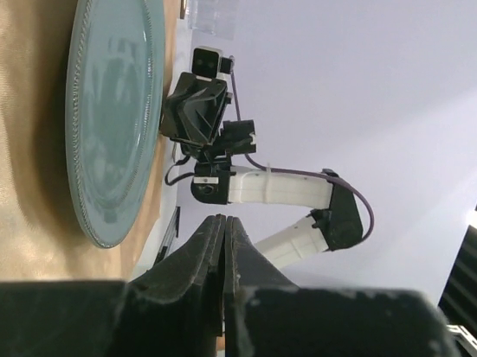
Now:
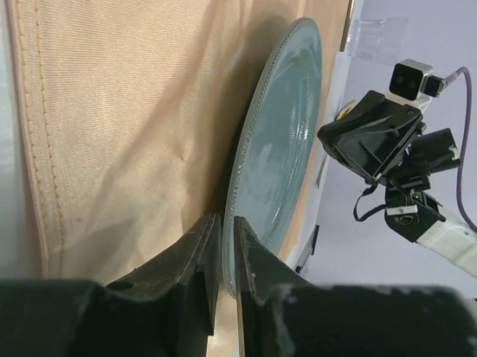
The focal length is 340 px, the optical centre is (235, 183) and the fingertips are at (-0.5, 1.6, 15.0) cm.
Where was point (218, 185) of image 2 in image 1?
[53, 96]
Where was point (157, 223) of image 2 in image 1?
out of view
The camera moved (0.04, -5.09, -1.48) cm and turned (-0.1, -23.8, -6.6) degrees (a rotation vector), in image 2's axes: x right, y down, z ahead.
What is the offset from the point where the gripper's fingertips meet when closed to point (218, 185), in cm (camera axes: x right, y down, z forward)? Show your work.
In image 1: (53, 96)
Lens distortion: small
Corrected for the turn = (53, 96) rotated by (0.1, 23.8, 6.6) degrees = (218, 95)
Parallax in y = 95 − 185 = -90 px
Pixels from centre = 95 − 183 = -88 px
Depth = (focal length × move down − pixels from centre × move ahead) / parallax = (340 × (-5.09) − (-88) × (-1.48)) / (-90) = (-1730.6 − 130.24) / (-90) = -1860.84 / (-90) = 20.7 cm
Right of the camera = (x − centre x) × depth / focal length = (218 − 235) × 20.7 / 340 = -1.0 cm
Down from the camera = (y − centre y) × depth / focal length = (185 − 183) × 20.7 / 340 = 0.1 cm
Offset = (right, down, depth) − fingertips = (-1.0, 0.1, 20.7) − (-0.5, 1.6, 15.0) = (-0.5, -1.5, 5.7) cm
Between the fingers? no
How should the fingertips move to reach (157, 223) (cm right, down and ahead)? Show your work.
In image 1: out of view, so can't triangulate
Estimated depth ≈ 15.2 cm
Right of the camera = (x − centre x) × depth / focal length = (157 − 235) × 15.2 / 340 = -3.5 cm
Down from the camera = (y − centre y) × depth / focal length = (223 − 183) × 15.2 / 340 = 1.8 cm
Offset = (right, down, depth) − fingertips = (-3.5, 1.8, 15.2) − (-0.5, 1.6, 15.0) = (-3.0, 0.2, 0.2) cm
Between the fingers? maybe
